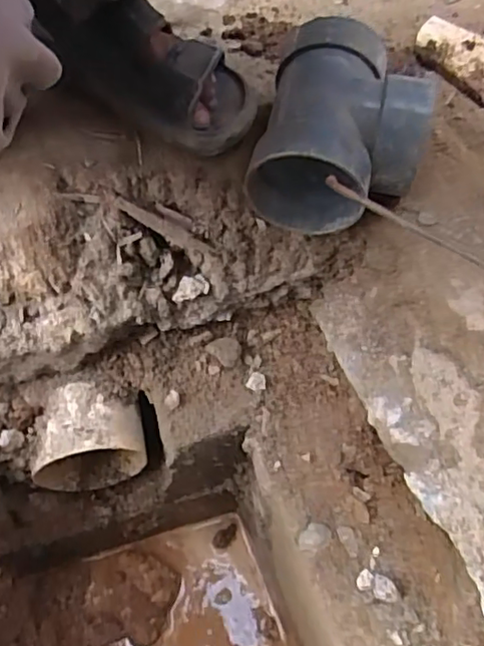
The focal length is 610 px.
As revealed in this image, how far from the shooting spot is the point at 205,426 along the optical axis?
59.0 centimetres

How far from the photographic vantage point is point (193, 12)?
663 mm

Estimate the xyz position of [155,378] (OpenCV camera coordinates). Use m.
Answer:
(-0.087, 0.055, 0.607)

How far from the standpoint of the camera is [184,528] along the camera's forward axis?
79.8 cm

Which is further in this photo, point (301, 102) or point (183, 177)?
point (183, 177)

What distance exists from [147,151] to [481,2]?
459 millimetres

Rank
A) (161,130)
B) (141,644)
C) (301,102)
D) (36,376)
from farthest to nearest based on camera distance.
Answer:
1. (141,644)
2. (36,376)
3. (161,130)
4. (301,102)

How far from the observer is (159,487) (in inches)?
27.03

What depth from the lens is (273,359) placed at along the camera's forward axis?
0.614 meters

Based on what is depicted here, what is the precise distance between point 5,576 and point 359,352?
47.0cm

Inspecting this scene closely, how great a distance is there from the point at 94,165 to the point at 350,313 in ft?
0.881

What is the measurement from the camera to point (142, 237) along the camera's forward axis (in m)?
0.559

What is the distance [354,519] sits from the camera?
0.549m

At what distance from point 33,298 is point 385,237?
315 millimetres

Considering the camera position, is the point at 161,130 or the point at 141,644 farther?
the point at 141,644

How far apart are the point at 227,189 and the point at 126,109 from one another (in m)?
0.119

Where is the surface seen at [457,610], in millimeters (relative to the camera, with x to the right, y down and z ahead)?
(165, 220, 495)

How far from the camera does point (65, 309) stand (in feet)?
1.786

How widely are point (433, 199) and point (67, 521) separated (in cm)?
49.9

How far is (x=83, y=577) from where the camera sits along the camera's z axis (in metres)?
0.757

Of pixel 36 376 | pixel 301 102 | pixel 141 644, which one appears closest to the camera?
pixel 301 102

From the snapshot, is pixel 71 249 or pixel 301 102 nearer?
pixel 301 102

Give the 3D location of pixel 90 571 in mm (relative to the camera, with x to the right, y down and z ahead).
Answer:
(-187, 304, 761)
